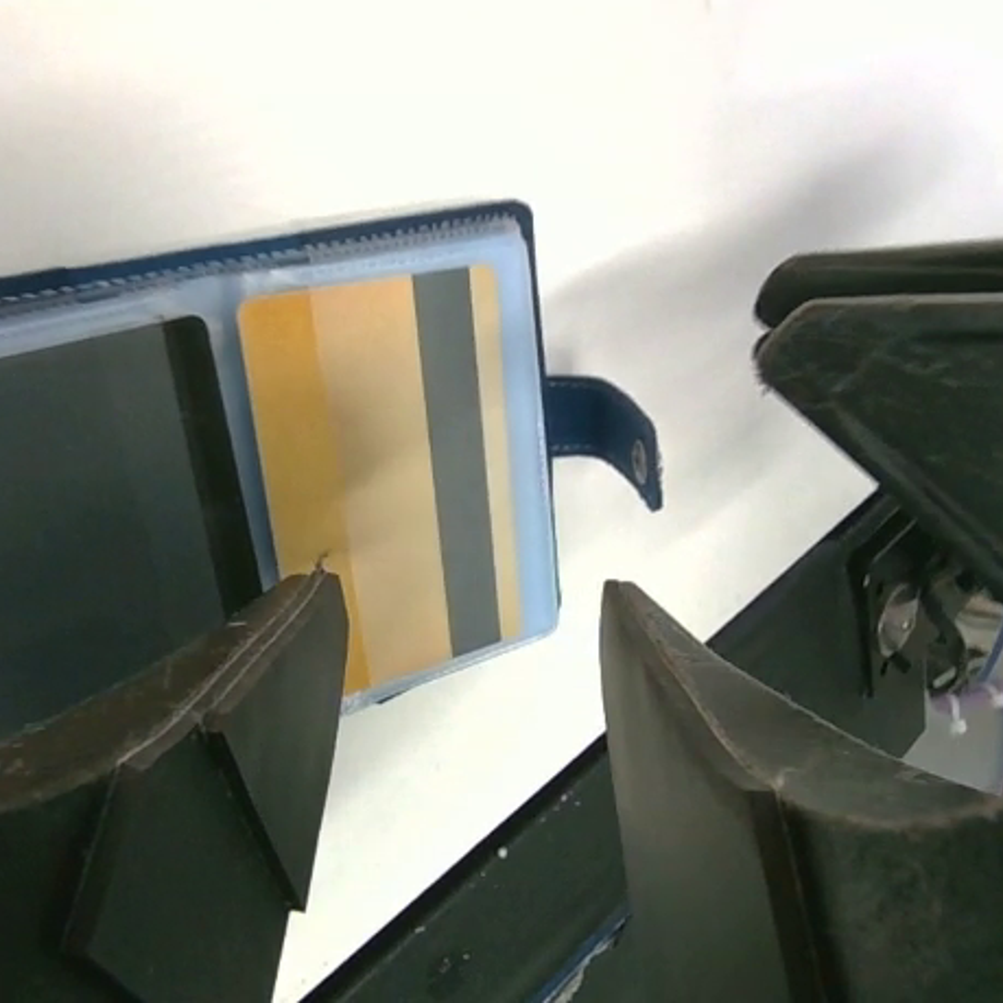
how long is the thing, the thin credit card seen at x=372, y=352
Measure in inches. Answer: 3.3
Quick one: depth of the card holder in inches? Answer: 5.9
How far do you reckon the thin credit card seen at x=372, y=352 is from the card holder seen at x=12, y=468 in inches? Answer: 2.7
